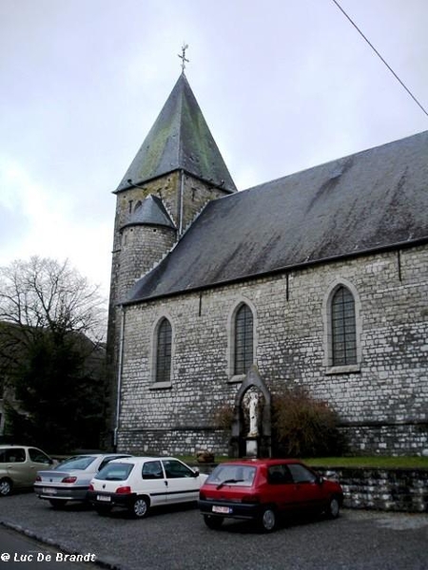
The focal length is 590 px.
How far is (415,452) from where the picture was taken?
15625mm

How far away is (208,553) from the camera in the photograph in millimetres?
8352

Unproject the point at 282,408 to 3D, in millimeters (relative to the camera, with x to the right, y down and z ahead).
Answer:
(2033, 3660, 17516)

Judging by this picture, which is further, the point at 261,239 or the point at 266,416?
the point at 261,239

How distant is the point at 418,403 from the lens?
15945 mm

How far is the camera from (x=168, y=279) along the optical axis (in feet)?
80.6

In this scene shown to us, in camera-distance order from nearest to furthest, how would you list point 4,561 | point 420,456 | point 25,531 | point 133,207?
1. point 4,561
2. point 25,531
3. point 420,456
4. point 133,207

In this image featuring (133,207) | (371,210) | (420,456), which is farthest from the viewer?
(133,207)

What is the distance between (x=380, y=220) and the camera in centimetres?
1866

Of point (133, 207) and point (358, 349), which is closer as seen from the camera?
point (358, 349)

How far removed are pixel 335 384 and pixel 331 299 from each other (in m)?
2.66

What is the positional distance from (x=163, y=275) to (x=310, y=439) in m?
11.0

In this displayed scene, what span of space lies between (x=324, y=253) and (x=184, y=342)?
21.8 ft

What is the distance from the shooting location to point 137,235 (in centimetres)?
2702

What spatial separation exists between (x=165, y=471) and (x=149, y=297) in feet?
39.7

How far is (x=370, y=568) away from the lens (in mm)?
7355

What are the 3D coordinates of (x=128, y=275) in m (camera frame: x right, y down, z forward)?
(-3.80, -0.40, 26.48)

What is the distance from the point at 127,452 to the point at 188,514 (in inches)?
455

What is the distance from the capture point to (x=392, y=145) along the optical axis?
22.6 m

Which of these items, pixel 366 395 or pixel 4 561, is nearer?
pixel 4 561

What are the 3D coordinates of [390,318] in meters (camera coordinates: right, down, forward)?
(5.06, 0.97, 17.03)

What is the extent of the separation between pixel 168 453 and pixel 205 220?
11127 mm

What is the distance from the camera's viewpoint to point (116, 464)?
1240cm
